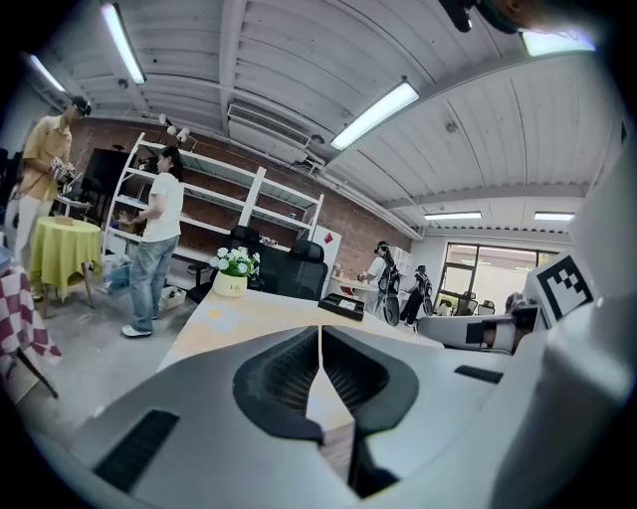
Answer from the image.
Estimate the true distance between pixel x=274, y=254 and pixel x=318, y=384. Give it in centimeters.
156
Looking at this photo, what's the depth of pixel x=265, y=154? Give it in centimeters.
225
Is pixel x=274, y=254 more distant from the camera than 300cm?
Nope.
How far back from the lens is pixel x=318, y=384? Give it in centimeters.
23
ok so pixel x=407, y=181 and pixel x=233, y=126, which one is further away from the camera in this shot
pixel x=407, y=181
